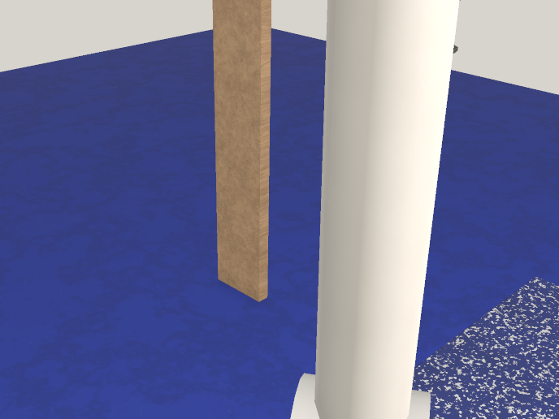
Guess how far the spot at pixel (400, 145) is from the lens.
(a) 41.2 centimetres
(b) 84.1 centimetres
(a)
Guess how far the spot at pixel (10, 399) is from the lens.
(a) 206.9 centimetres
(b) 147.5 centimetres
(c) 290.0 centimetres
(a)
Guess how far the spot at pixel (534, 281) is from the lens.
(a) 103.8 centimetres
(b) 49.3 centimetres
(a)
